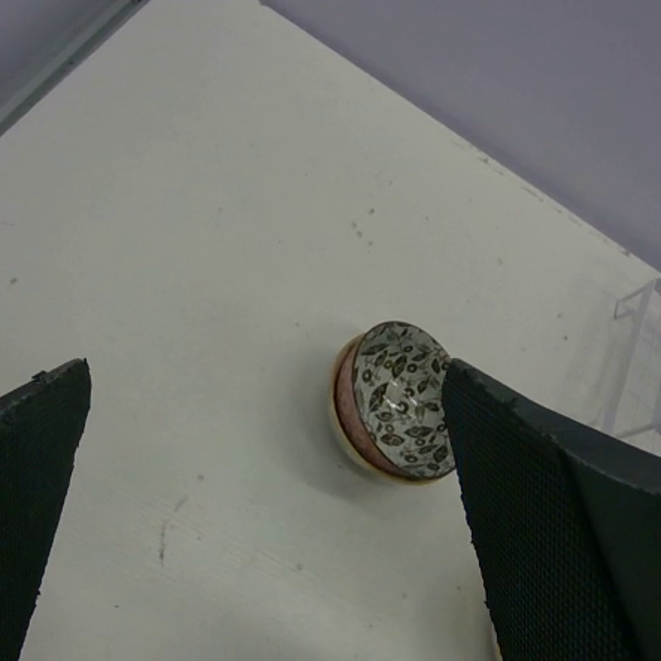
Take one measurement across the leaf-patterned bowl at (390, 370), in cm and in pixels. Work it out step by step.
True size ≈ 11.5 cm
Opposite edges: (388, 323), (393, 479)
Size in the image = √((393 - 388)² + (479 - 323)²) = 156 px
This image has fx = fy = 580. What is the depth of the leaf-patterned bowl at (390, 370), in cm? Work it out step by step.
Depth = focal length · true size / size in the image = 580 · 11.5 / 156 = 42.8 cm
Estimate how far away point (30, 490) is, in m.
0.12
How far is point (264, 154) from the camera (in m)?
0.57
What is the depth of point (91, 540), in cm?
35.9
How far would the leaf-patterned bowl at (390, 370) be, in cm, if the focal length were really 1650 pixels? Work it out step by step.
Depth = focal length · true size / size in the image = 1650 · 11.5 / 156 = 121.6 cm
